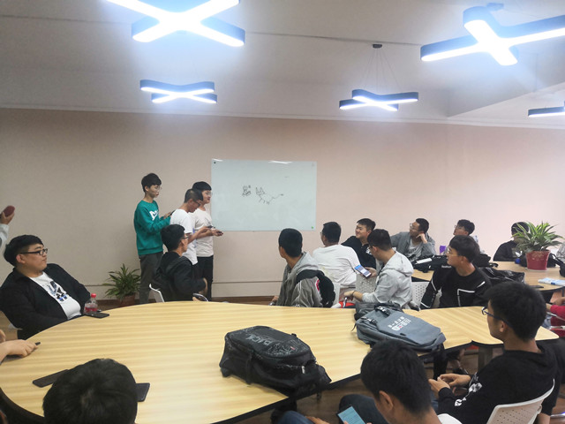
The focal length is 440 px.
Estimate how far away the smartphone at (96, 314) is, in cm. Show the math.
Opposite edges: (85, 312), (108, 316)
True span across the view ≈ 15.4 cm
Apparent span = √((108 − 85)² + (316 − 312)²) = 23 px
Distance = focal length × true span / apparent span = 440 × 15.4 / 23 = 294.6 cm
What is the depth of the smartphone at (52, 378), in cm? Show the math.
Opposite edges: (32, 382), (68, 370)
True span across the view ≈ 17.2 cm
Apparent span = √((68 − 32)² + (382 − 370)²) = 38 px
Distance = focal length × true span / apparent span = 440 × 17.2 / 38 = 199.2 cm
